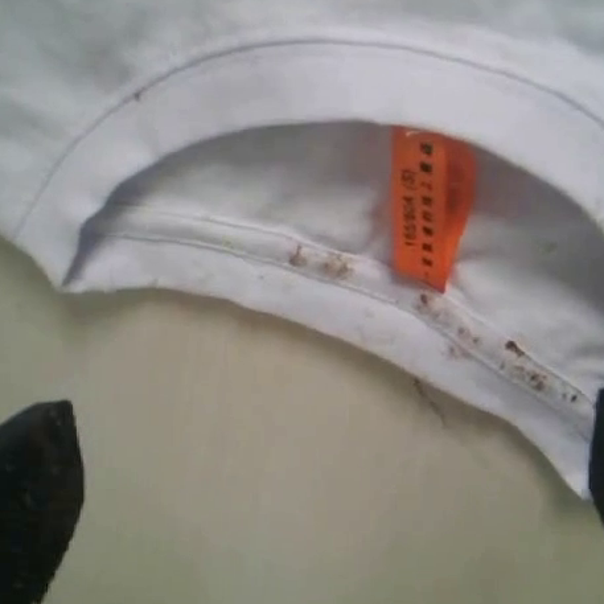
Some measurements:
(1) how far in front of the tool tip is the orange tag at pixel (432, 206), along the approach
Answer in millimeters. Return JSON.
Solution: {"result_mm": 59}
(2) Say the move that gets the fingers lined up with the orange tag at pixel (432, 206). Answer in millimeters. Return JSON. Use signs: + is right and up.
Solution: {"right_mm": 26, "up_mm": 29}
